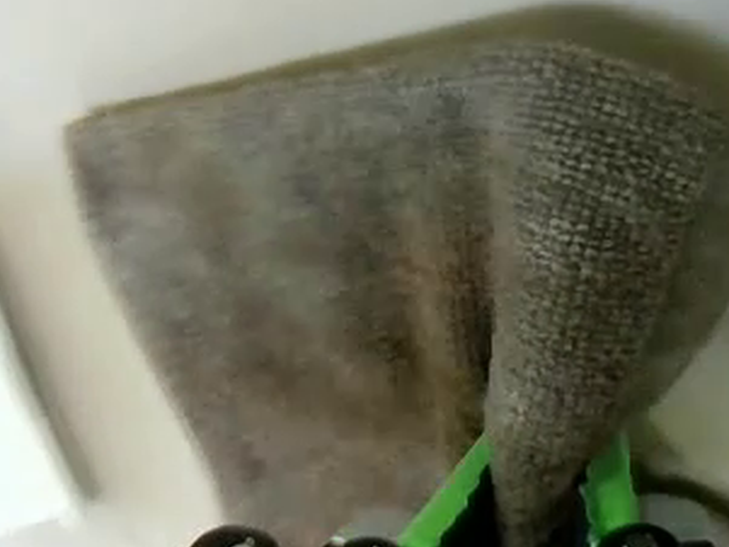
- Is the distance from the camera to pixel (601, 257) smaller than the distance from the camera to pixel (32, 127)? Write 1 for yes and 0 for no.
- 1
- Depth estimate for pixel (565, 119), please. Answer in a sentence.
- Pixel (565, 119) lies at roughly 0.116 m from the camera.
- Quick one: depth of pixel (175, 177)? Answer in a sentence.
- The camera sees pixel (175, 177) at a depth of 0.173 m.
